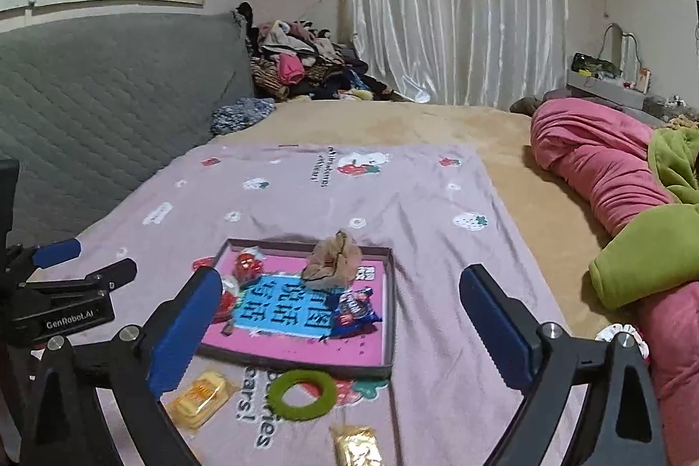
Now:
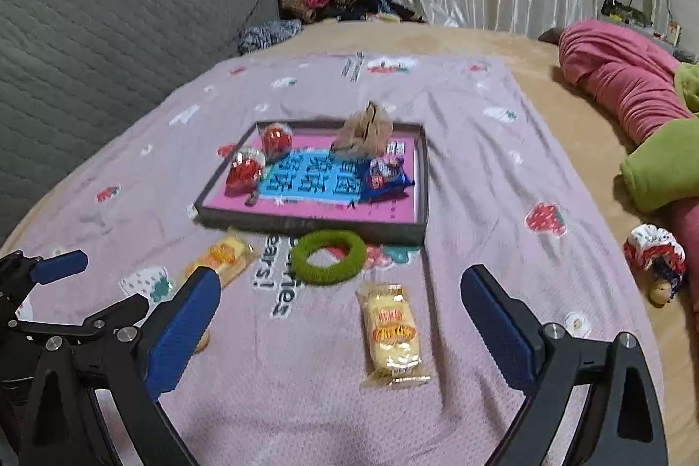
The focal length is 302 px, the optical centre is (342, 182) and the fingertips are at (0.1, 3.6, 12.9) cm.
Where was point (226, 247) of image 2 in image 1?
[208, 383]
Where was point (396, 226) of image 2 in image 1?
[365, 368]
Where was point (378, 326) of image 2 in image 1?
[350, 462]
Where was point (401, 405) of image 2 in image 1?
out of view
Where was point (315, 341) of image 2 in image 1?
out of view
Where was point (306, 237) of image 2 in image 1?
[281, 375]
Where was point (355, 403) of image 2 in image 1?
out of view
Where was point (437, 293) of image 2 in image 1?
[401, 431]
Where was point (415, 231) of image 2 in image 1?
[382, 370]
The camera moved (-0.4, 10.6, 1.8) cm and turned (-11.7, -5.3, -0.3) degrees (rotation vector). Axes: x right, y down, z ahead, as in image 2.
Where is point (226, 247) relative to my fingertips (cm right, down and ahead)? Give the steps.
Match in image 1: (208, 383)
Lens distortion: too large to triangulate
Depth by eye ≈ 32.2 cm
Right of the camera ≈ -13.3 cm
Down from the camera ≈ 7.5 cm
Offset = (right, down, depth) - fingertips = (-13.3, 7.5, 32.2) - (0.1, 3.6, 12.9) = (-13.4, 3.9, 19.3) cm
Between the fingers? no
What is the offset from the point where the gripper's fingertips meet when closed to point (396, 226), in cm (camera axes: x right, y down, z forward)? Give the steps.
Match in image 1: (365, 368)
Lens distortion: too large to triangulate
Depth by eye ≈ 32.8 cm
Right of the camera ≈ 6.0 cm
Down from the camera ≈ 4.9 cm
Offset = (right, down, depth) - fingertips = (6.0, 4.9, 32.8) - (0.1, 3.6, 12.9) = (5.9, 1.3, 19.9) cm
Between the fingers? no
